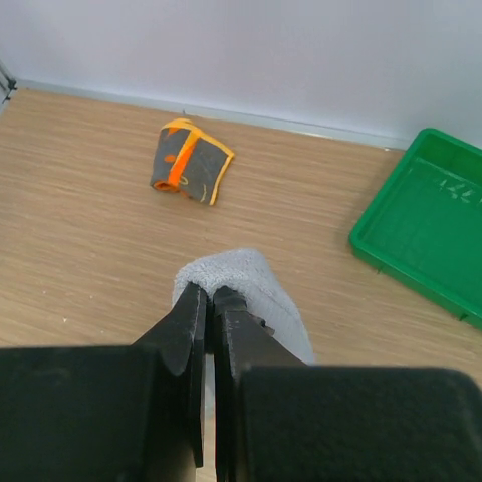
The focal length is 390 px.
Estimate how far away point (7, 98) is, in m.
0.86
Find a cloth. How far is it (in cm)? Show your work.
Position in the image: (191, 160)
Endpoints: (157, 149), (225, 170)
Size in the image = √((225 - 157)² + (170 - 149)²) = 71 px
Real size ≈ 12.1 cm
Distance from the camera = focal length · real size / size in the image = 390 · 12.1 / 71 = 66.5 cm
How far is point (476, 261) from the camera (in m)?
0.58
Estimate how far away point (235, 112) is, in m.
0.75
